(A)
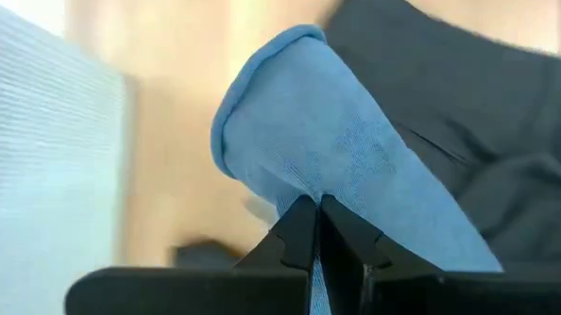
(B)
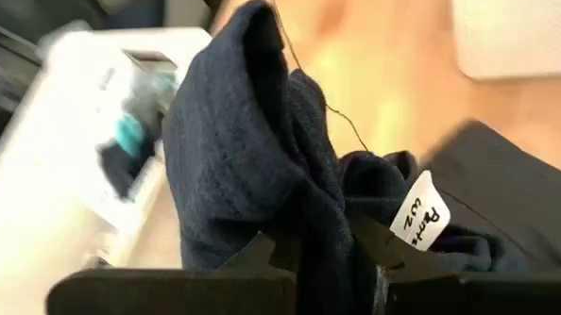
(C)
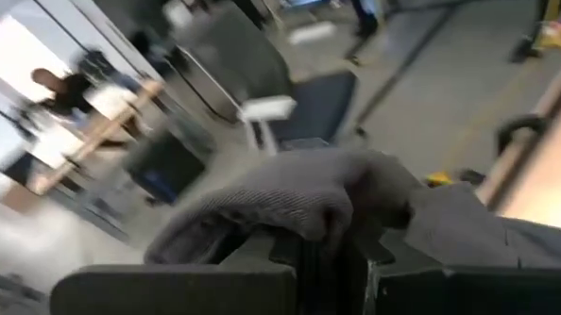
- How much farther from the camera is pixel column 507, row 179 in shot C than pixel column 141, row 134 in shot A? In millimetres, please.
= 245
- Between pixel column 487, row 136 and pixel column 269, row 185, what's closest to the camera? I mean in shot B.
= pixel column 269, row 185
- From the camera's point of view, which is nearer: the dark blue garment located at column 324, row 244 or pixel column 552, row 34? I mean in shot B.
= dark blue garment located at column 324, row 244
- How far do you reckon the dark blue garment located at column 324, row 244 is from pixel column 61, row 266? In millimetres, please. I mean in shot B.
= 521
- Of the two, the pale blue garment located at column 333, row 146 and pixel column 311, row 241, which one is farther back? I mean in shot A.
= pale blue garment located at column 333, row 146
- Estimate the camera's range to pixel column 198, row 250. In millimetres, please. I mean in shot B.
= 104
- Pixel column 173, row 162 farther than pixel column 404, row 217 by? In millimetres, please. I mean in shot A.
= 150
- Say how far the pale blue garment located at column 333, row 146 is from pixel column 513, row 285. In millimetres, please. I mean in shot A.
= 89
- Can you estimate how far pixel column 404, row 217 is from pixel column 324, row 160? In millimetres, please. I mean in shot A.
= 41
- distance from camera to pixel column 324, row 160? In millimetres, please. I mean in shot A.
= 119
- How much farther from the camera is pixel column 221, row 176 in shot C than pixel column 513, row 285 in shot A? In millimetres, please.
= 2807
